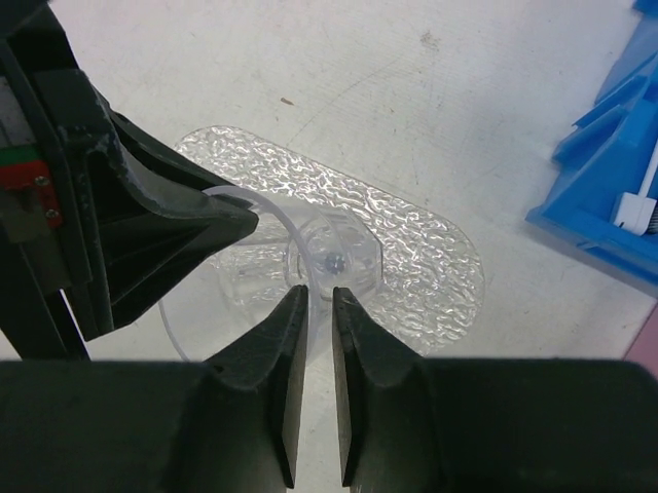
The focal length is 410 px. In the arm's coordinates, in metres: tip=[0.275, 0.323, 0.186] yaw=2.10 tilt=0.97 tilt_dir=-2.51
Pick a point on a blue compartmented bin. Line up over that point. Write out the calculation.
Blue compartmented bin: at (604, 158)
Going straight down, the gripper lands at: (354, 290)
Error right in the picture ≈ 0.142 m
Error up in the picture ≈ 0.072 m
Picture right, in the arm's axes = (cos(yaw), sin(yaw)) = (cos(2.10), sin(2.10)) = (-0.505, 0.863)
Picture up, in the arm's axes = (-sin(yaw), cos(yaw)) = (-0.863, -0.505)
Move = error right · picture right + error up · picture up = 0.142 · (-0.505, 0.863) + 0.072 · (-0.863, -0.505) = (-0.134, 0.086) m
Goal = tip + move = (0.275, 0.323) + (-0.134, 0.086) = (0.141, 0.409) m
Length of the move = √((-0.134)² + 0.086²) = 0.159 m
Lined up to begin with (within 0.02 m)? 0.159 ≥ 0.02, so no
